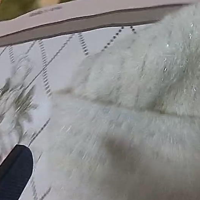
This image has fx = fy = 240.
- the fluffy white garment @ column 159, row 171 camera range: 154 mm
- the spot at pixel column 73, row 190 camera depth: 183 mm
- true distance the fluffy white garment @ column 159, row 171 to the spot at pixel column 120, row 183: 31 mm
- distant one of the spot at pixel column 183, row 179, the spot at pixel column 51, row 137: the spot at pixel column 51, row 137
- depth to the spot at pixel column 120, row 183: 165 mm
- the spot at pixel column 114, row 131 camera depth: 178 mm
